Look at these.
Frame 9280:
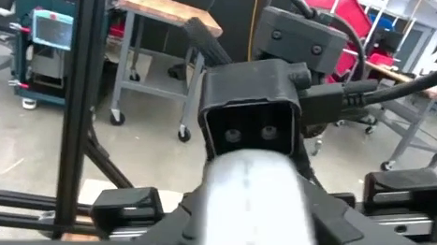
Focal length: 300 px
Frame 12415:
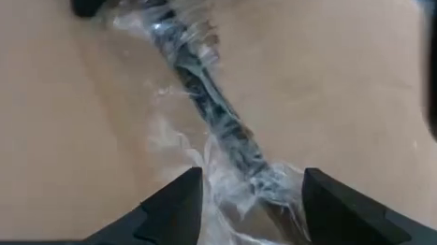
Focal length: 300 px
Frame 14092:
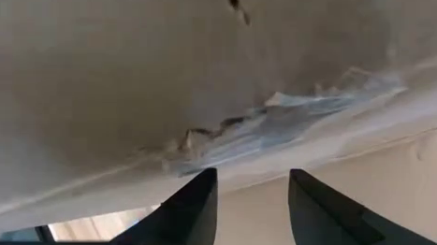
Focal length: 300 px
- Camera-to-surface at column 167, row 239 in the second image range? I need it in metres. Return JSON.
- {"result_m": 0.06}
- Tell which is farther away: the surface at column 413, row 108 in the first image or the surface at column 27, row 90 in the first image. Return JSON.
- {"result": "surface at column 413, row 108 in the first image"}
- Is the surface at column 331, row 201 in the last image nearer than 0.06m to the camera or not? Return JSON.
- {"result": false}
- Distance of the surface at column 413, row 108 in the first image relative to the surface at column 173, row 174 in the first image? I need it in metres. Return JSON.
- {"result_m": 2.78}
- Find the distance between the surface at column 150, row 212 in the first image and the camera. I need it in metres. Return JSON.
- {"result_m": 0.17}
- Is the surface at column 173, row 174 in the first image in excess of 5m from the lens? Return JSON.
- {"result": false}
